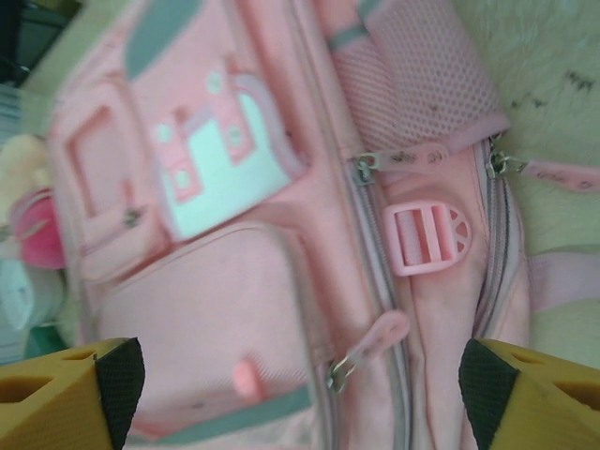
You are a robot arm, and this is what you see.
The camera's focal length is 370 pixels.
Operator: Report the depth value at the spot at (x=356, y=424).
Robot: 17 centimeters
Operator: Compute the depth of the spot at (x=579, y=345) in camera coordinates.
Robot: 15 centimeters
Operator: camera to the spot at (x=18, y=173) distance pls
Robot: 43 centimeters
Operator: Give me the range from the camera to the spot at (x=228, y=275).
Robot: 21 centimeters
